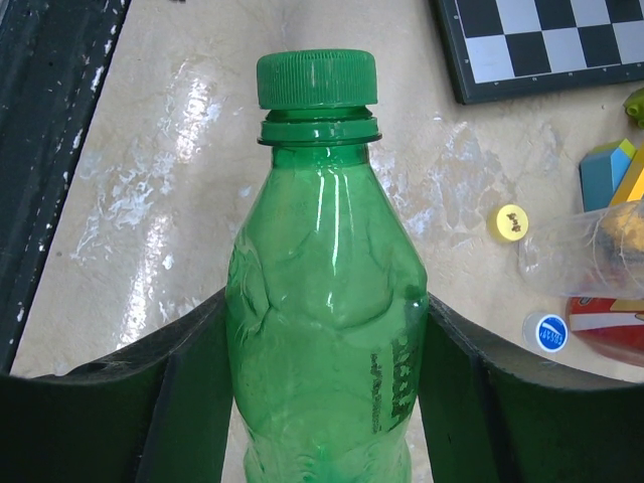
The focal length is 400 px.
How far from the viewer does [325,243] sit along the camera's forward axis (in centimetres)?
9.5

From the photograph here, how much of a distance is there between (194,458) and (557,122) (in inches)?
14.58

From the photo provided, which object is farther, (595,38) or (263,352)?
(595,38)

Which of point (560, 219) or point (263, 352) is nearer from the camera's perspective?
point (263, 352)

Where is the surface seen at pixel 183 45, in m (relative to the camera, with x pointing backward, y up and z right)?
(-0.276, 0.142, -0.103)

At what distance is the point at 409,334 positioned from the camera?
10.7 cm

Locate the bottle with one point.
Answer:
[322, 302]

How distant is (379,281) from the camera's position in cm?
9.9

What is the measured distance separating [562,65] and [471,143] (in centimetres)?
9.9

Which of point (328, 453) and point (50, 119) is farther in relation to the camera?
point (50, 119)

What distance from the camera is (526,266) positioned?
1.014 feet

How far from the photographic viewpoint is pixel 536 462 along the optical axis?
60mm

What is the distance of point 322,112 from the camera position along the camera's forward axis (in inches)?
3.56

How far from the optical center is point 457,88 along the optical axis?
303 mm

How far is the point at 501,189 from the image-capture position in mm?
320

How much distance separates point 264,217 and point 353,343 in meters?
0.04

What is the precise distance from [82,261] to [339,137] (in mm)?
229

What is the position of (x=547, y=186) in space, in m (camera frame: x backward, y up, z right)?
(-0.330, 0.051, 0.183)
